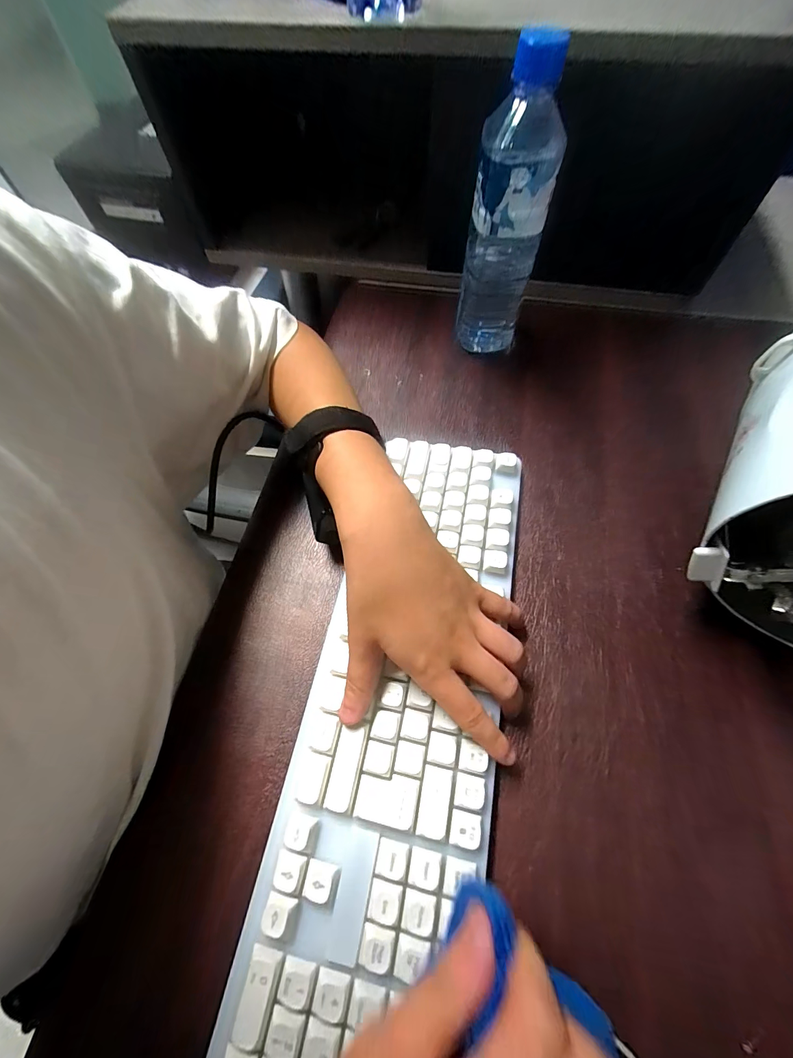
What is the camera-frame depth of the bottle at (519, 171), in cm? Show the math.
Edge pixels: (539, 26), (494, 353)
Physical size parallel to the image plane ≈ 29.4 cm
Size in the image = √((539 − 494)² + (353 − 26)²) = 330 px
Focal length ≈ 380 px
Distance = focal length × physical size / size in the image = 380 × 29.4 / 330 = 33.9 cm
